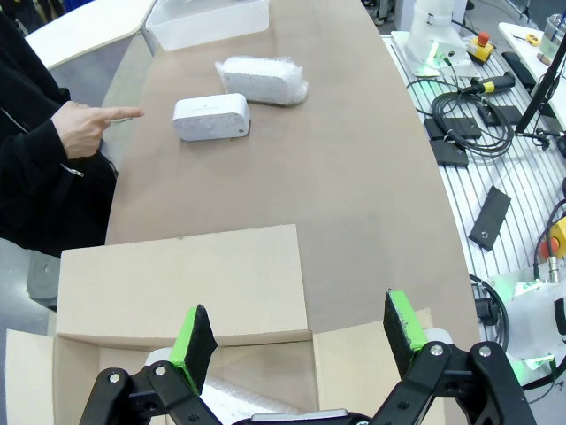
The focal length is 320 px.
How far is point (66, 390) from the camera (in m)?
0.33
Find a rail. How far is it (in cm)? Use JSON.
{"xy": [478, 133], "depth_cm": 69.0}
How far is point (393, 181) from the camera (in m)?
0.51
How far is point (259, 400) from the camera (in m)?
0.34
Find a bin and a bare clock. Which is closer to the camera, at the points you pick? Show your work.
Bin: pixel (208, 19), depth ~ 66.4 cm
Bare clock: pixel (210, 118), depth ~ 53.1 cm
Compare the depths: 53.1 < 66.4
Closer: bare clock
